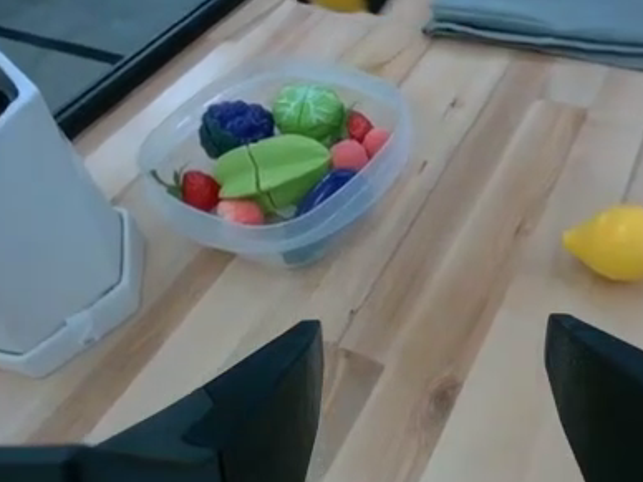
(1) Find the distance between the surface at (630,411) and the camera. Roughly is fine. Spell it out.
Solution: Seventy-one millimetres
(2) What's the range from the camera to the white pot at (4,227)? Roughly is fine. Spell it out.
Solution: Two hundred seventy-six millimetres
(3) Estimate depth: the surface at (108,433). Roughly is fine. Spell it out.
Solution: Three hundred nine millimetres
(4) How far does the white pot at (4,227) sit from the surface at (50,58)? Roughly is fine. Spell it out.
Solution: Two thousand five hundred fifty-four millimetres
